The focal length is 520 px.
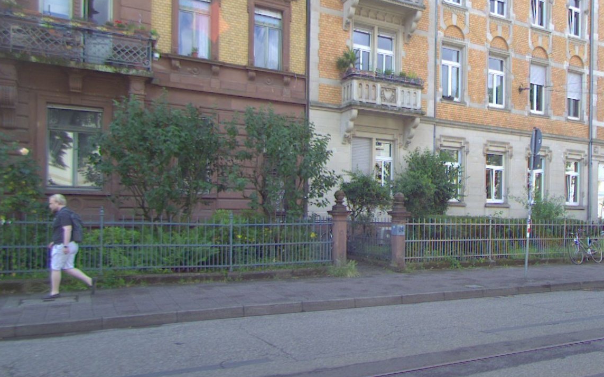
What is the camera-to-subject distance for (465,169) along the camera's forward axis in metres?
21.0

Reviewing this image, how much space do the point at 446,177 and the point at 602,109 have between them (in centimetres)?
1016

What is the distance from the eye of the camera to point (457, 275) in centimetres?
1135

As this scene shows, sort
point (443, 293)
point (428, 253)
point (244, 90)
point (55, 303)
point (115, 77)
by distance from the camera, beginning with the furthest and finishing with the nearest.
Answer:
point (244, 90)
point (115, 77)
point (428, 253)
point (443, 293)
point (55, 303)

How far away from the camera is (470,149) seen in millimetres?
21137

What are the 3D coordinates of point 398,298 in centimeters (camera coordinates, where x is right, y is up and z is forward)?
(182, -198, 956)

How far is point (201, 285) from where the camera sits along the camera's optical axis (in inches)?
401

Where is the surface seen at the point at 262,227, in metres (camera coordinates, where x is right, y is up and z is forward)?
(-0.95, -0.93, 13.19)

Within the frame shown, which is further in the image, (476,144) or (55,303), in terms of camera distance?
(476,144)

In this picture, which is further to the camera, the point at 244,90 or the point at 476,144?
the point at 476,144

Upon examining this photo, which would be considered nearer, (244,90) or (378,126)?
(244,90)

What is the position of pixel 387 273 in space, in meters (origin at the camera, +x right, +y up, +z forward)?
(1.93, -1.84, 11.46)

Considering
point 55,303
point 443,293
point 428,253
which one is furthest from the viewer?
point 428,253

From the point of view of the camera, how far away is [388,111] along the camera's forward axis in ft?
62.9

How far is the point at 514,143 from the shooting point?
22.1 metres

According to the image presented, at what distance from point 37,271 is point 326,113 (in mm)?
10649

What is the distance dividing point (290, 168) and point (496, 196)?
43.6ft

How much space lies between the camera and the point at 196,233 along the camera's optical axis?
1205 cm

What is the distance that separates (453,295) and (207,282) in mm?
4807

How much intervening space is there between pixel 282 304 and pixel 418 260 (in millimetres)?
5279

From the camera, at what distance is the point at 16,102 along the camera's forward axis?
50.0 ft

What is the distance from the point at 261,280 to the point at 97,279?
2.95 meters

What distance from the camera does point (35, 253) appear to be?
11344 mm
